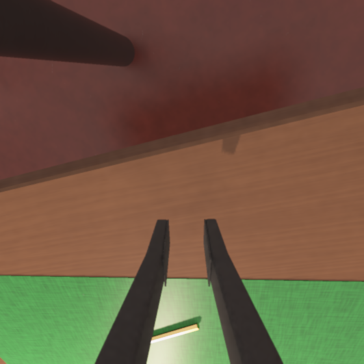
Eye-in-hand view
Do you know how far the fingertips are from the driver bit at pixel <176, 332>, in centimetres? About 13.4 centimetres straight-line.
